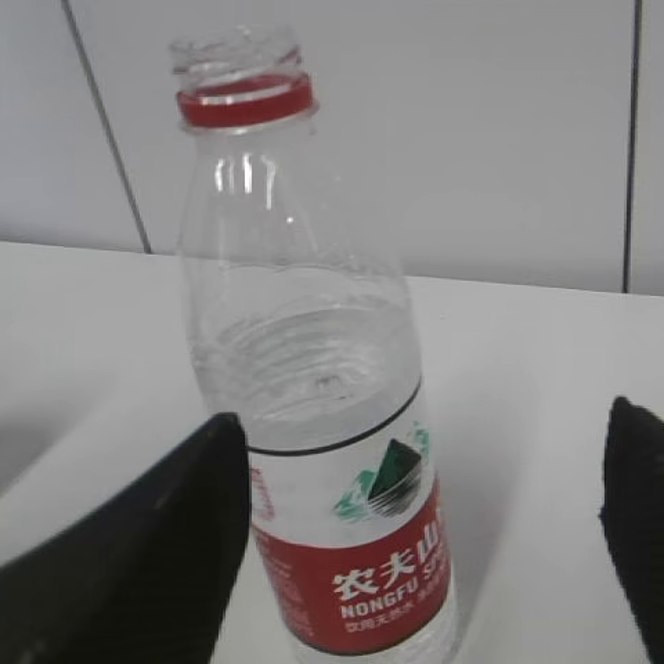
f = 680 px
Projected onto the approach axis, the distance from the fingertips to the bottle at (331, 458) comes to 0.047 m.
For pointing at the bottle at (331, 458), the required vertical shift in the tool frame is down.
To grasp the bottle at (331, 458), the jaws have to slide left.
